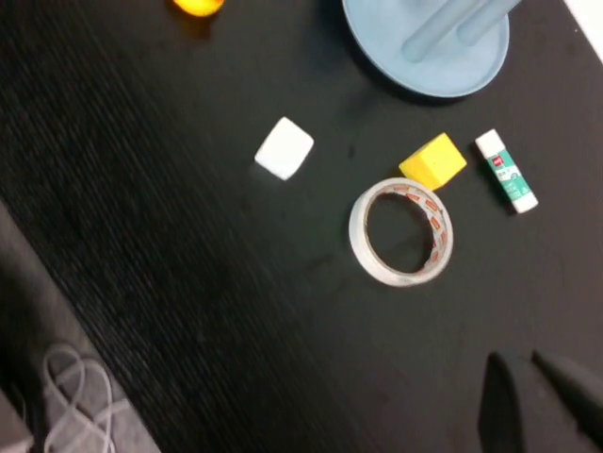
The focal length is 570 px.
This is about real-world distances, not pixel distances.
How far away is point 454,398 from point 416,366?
1.76 inches

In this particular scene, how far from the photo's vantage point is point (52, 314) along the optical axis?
3.249ft

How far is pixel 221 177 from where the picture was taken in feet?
1.540

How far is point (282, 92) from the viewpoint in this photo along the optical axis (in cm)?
50.6

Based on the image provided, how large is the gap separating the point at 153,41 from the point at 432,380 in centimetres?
37.2

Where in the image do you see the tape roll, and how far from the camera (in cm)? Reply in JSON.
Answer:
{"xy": [402, 233], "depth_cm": 51.6}

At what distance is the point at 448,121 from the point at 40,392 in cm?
79.8

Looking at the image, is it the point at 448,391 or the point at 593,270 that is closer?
the point at 448,391

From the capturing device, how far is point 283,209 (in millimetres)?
482

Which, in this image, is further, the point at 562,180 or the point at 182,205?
the point at 562,180

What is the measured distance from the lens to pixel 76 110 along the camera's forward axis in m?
0.441

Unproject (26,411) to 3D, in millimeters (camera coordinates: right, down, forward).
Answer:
(-445, 295, 955)

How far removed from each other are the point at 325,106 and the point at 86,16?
0.211 meters

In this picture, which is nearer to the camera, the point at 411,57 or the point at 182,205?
the point at 182,205

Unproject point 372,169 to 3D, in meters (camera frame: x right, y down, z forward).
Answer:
(0.072, -0.059, 0.521)

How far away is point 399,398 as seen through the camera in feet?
1.581

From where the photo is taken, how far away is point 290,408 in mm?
448

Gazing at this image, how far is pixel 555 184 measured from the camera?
0.592m
